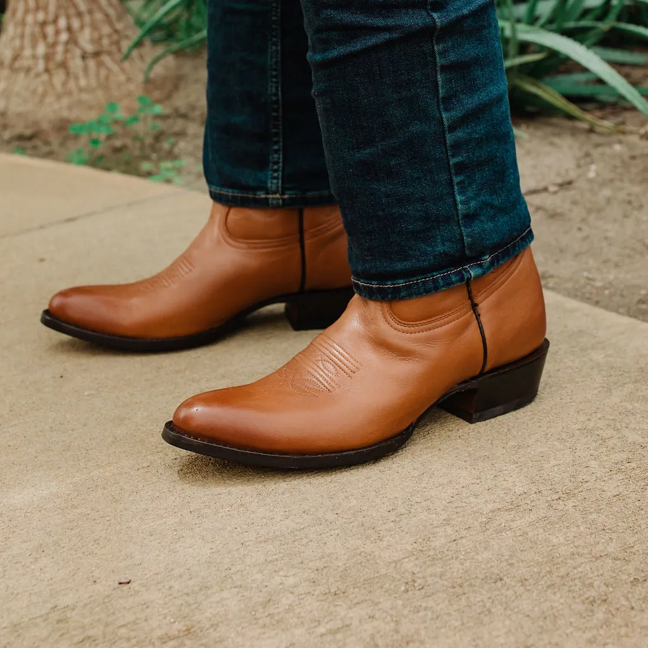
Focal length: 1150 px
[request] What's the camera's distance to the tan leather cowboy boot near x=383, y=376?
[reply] roughly 0.887 metres
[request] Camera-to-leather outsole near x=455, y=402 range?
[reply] roughly 0.957 metres
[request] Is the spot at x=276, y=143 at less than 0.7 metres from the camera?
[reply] no
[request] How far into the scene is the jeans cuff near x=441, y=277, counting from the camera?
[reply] roughly 0.876 metres
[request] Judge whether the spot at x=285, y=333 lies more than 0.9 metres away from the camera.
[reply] yes
